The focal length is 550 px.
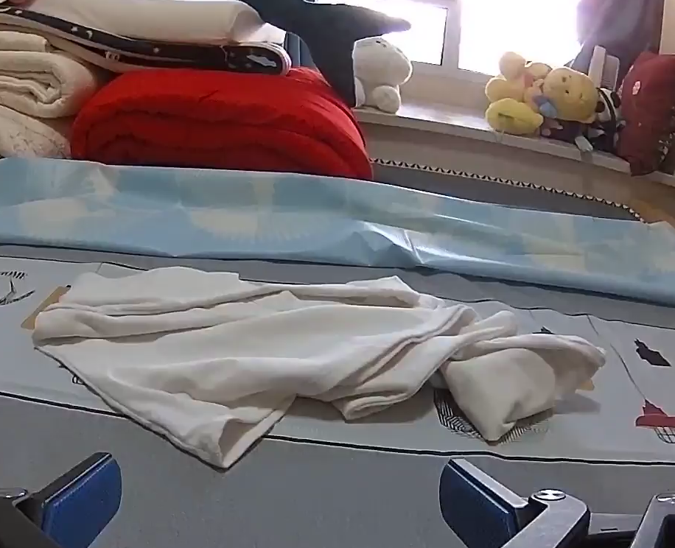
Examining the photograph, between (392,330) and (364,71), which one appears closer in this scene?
(392,330)

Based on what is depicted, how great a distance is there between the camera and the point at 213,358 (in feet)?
1.62

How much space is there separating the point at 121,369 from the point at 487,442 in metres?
0.35

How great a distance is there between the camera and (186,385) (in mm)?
479

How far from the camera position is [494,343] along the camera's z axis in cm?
53.9

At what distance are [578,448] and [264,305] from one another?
36.3 centimetres

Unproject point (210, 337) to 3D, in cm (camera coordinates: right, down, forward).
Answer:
(-13.1, 6.5, 55.8)

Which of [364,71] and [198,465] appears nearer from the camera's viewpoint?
[198,465]

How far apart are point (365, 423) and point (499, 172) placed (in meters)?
1.17

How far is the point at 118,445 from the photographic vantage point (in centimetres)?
41.4

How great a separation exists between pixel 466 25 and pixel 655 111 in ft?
3.42

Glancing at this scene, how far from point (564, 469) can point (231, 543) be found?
30.1 centimetres

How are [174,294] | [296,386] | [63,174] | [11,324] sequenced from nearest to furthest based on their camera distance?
[296,386] < [11,324] < [174,294] < [63,174]

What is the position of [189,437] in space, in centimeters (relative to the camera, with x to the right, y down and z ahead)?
(-11.9, 13.1, 42.1)

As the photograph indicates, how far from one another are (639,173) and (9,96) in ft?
5.35

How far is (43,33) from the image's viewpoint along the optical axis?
38.00 inches

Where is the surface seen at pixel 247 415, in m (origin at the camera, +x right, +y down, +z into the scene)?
(-0.078, 0.124, 0.470)

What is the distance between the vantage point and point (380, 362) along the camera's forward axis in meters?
0.50

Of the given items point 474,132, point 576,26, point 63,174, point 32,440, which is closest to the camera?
point 32,440

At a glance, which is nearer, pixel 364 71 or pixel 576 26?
pixel 364 71

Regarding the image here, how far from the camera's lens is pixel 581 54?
1782 mm

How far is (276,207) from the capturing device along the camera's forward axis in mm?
943

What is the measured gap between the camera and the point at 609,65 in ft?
5.71
